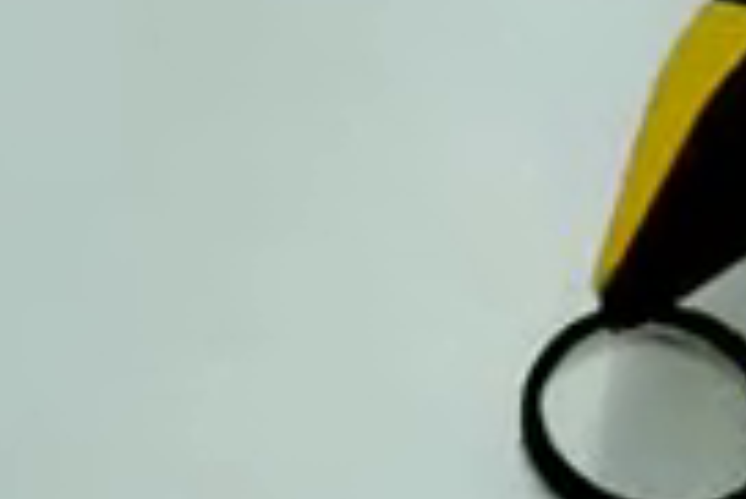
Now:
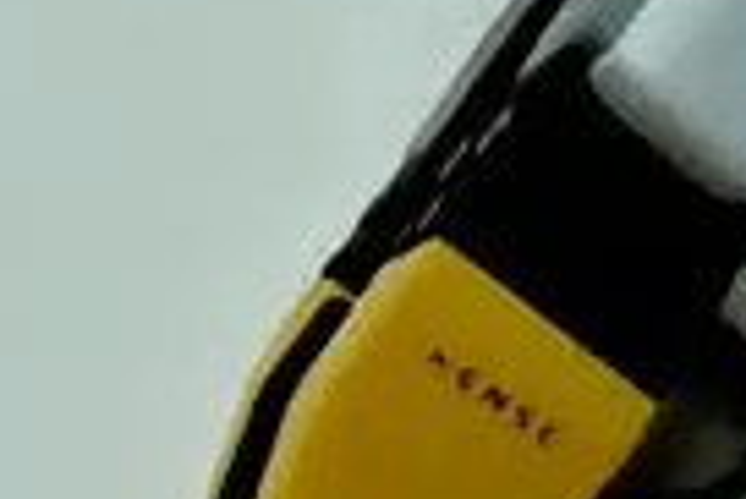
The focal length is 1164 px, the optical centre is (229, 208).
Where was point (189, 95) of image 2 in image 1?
[205, 96]
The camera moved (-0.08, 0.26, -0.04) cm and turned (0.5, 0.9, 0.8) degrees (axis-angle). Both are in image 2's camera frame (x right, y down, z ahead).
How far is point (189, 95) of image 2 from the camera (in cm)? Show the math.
Same point in image 1: (205, 96)
Lens distortion: small
Corrected for the turn = (205, 96) rotated by (-0.5, -0.9, -0.8) degrees = (185, 107)
Shift in y = 107 - 95 = 12 px
Pixels from centre = 107 - 208 = -101 px
Depth = (focal length × move down - pixels from centre × move ahead) / shift = (1164 × 0.26 - (-101) × (-0.04)) / 12 = (302.64 - 4.04) / 12 = 298.6 / 12 = 24.9 cm
